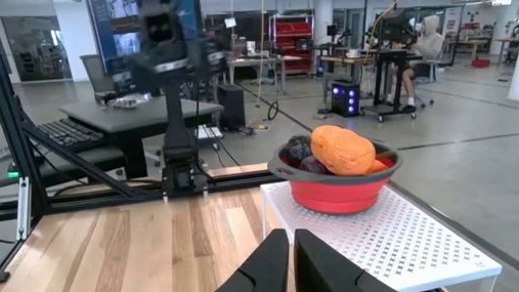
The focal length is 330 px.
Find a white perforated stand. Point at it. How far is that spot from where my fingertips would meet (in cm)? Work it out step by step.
Where the fingertips would meet: at (292, 241), depth ≈ 10.9 cm
White perforated stand: at (392, 239), depth ≈ 45.2 cm
Ahead = object depth - fingertip depth = 45.2 - 10.9 = 34.3 cm
Right of the fingertips ≈ 17.0 cm
Down from the fingertips ≈ 5.6 cm
Distance = √(ahead² + right² + down²) = √(34.3² + 17.0² + 5.6²) = 38.7 cm
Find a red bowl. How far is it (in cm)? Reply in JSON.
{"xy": [328, 194], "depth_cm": 47.9}
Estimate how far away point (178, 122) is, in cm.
85.5
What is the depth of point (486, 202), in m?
2.522
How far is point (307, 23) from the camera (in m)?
5.482
